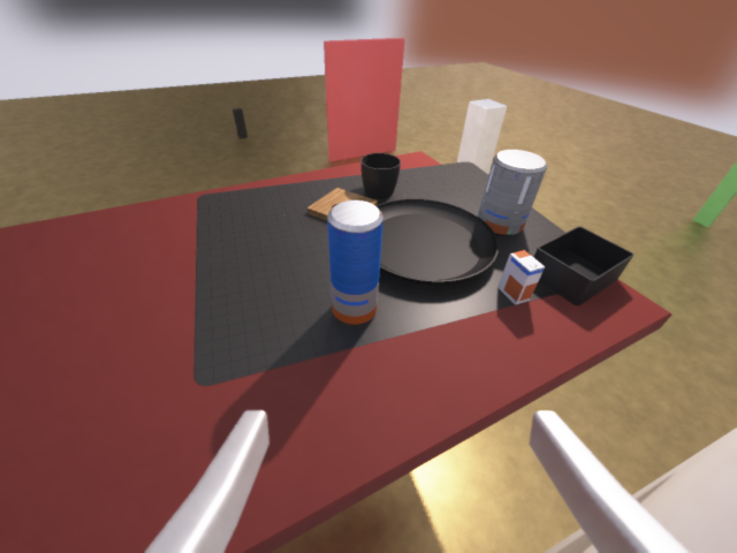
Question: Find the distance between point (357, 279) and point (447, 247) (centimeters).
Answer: 21.1

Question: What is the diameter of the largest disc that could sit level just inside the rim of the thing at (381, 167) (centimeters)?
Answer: 6.6

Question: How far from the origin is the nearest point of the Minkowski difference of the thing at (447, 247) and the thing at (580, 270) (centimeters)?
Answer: 4.5

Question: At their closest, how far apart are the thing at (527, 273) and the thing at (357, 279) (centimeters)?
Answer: 16.4

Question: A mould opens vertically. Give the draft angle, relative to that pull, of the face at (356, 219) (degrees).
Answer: 89

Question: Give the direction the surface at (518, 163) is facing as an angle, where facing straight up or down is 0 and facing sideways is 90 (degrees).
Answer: 2

